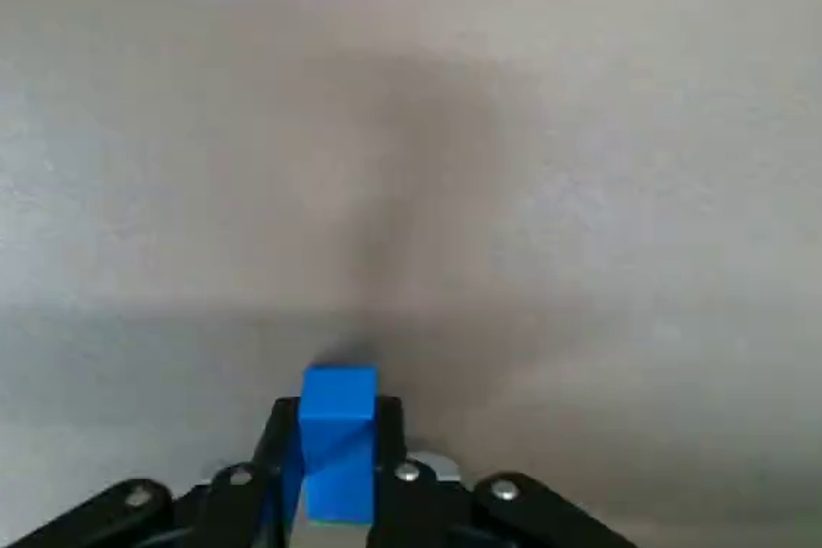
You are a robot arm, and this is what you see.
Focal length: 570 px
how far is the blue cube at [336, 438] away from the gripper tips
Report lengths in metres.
Approx. 0.017 metres.

